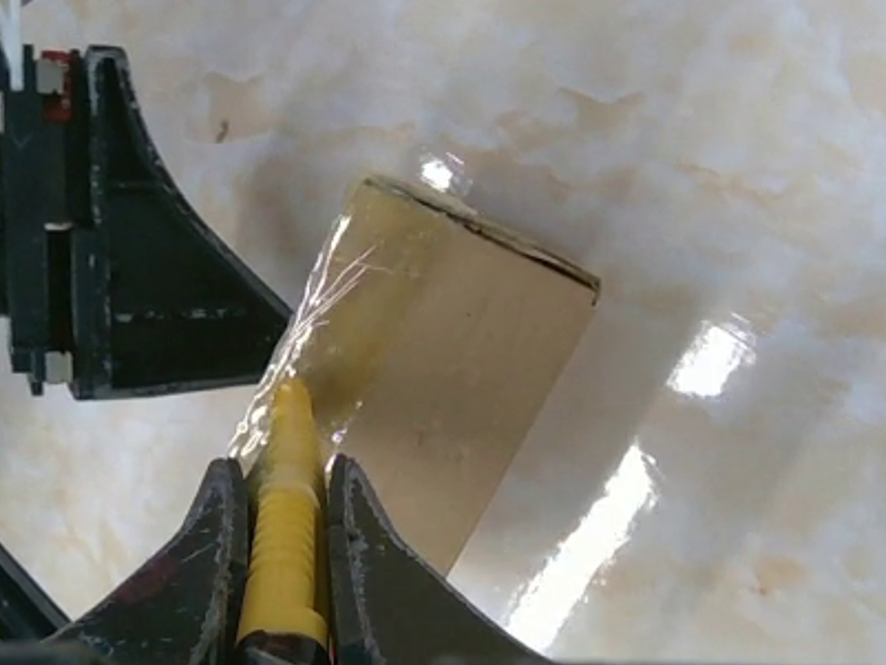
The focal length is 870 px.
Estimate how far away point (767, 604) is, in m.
0.26
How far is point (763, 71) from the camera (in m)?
0.26
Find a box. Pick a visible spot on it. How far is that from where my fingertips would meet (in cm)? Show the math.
Where the fingertips would meet: pixel (300, 480), depth ~ 14.9 cm
Box: pixel (438, 323), depth ~ 20.7 cm
Ahead = object depth - fingertip depth = 20.7 - 14.9 = 5.8 cm
Right of the fingertips ~ 3.1 cm
Down from the fingertips ~ -2.9 cm
Straight-line distance = sqrt(ahead**2 + right**2 + down**2) = sqrt(5.8**2 + 3.1**2 + (-2.9)**2) = 7.2 cm
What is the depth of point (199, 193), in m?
0.37
